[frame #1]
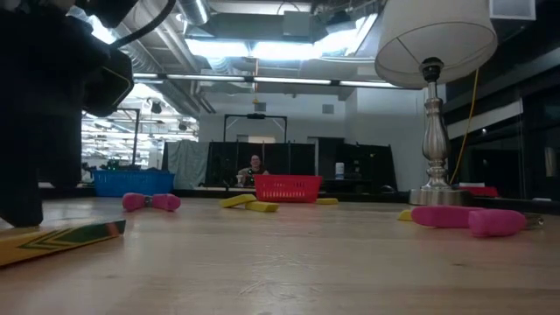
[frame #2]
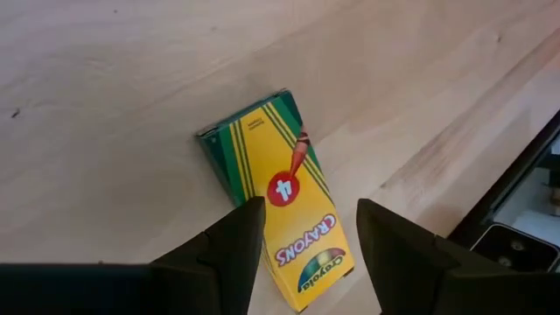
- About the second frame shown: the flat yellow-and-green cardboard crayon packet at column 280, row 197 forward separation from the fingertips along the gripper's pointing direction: 0.3 inches
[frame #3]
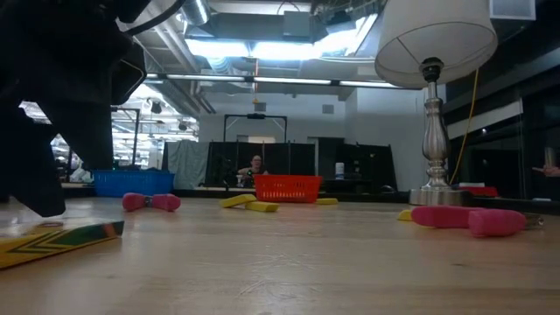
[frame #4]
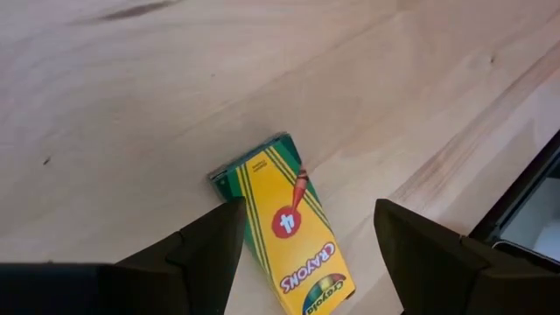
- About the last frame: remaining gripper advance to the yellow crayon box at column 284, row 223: 0.6 inches
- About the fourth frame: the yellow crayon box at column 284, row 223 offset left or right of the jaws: left 0.4 inches
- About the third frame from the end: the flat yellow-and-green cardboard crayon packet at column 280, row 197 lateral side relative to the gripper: left
